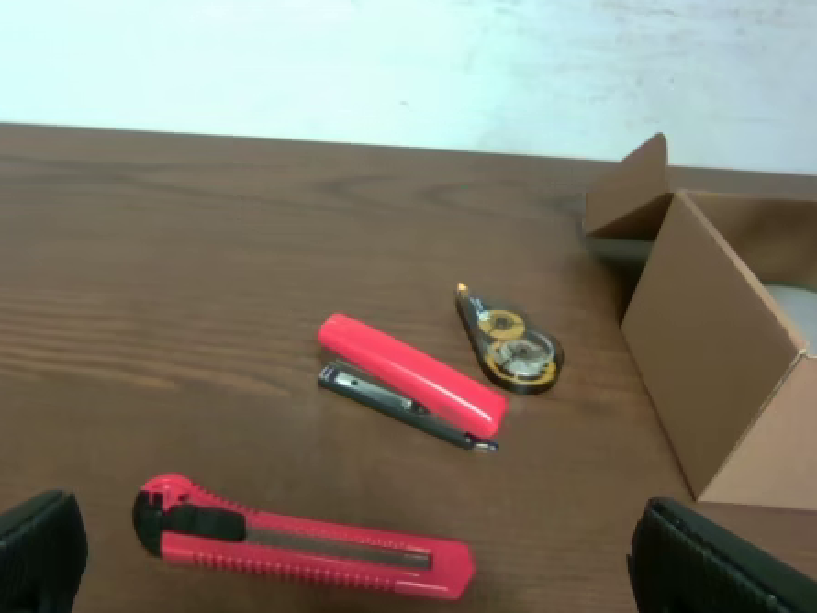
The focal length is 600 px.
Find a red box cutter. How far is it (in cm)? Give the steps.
Location: (197, 529)
Endpoints: (135, 509), (463, 588)
Size in pixels = √((463 - 135)² + (588 - 509)²) = 337 px
Real size ≈ 14.0 cm
Distance = focal length × real size / size in pixels = 600 × 14.0 / 337 = 24.9 cm
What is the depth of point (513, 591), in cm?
24.6
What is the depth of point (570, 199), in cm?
52.9
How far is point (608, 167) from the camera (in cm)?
58.5
